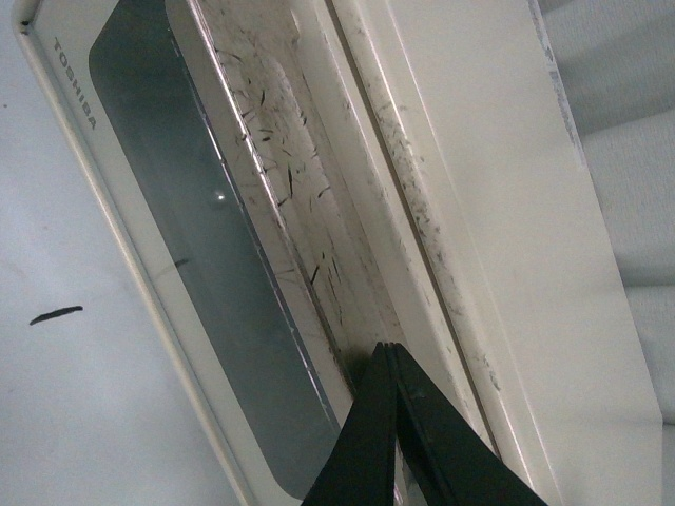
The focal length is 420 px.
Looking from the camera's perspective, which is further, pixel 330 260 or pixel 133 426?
pixel 133 426

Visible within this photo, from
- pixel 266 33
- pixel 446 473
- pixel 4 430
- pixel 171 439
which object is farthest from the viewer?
pixel 171 439

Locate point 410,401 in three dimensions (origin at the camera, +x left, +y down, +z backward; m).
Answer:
(-0.014, 0.027, -0.078)

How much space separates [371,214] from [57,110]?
18.8 centimetres

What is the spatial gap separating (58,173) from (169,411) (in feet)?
0.48

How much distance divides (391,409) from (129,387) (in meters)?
0.21

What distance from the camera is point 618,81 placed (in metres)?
0.24

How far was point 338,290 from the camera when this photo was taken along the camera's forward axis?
9.4cm

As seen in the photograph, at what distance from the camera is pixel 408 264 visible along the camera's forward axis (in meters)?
0.10

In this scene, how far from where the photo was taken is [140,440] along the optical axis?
233 millimetres

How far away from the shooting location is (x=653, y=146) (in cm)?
22.9

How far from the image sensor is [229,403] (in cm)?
20.8

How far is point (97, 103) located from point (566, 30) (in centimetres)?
24.7

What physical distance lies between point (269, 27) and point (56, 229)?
191mm

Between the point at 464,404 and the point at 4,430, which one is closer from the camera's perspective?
the point at 464,404

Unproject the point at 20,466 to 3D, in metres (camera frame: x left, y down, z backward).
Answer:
(0.150, 0.098, -0.196)

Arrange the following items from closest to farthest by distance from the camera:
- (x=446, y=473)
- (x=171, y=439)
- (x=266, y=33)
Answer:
(x=446, y=473) → (x=266, y=33) → (x=171, y=439)

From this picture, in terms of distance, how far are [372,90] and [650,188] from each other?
0.22 meters

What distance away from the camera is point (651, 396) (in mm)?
249

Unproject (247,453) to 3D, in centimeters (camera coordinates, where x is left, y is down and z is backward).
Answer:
(4.7, 10.1, -21.6)

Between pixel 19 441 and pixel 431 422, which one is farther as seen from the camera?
pixel 19 441

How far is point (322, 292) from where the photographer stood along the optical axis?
0.301ft

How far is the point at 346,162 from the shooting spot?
0.321 feet
